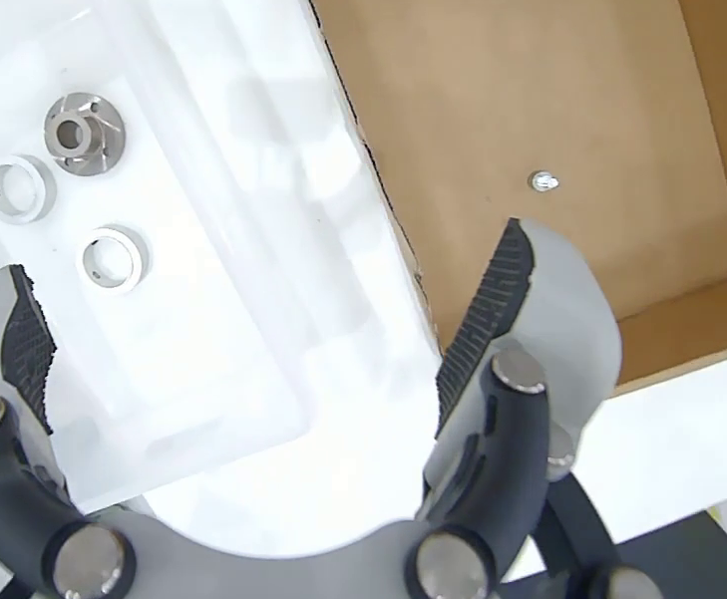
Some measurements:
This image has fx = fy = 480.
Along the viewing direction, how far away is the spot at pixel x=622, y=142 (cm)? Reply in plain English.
The estimated depth of the spot at pixel x=622, y=142 from the camera is 30.9 cm.
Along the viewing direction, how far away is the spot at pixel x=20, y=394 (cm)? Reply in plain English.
The estimated depth of the spot at pixel x=20, y=394 from the camera is 8.0 cm.
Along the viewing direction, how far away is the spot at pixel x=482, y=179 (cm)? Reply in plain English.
The estimated depth of the spot at pixel x=482, y=179 from the camera is 31.3 cm.
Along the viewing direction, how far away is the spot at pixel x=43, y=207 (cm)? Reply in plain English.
The estimated depth of the spot at pixel x=43, y=207 from the camera is 29.9 cm.
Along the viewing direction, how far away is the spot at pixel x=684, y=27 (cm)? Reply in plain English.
The estimated depth of the spot at pixel x=684, y=27 from the camera is 28.8 cm.
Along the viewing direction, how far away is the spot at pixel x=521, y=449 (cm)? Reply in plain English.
The estimated depth of the spot at pixel x=521, y=449 from the camera is 8.0 cm.
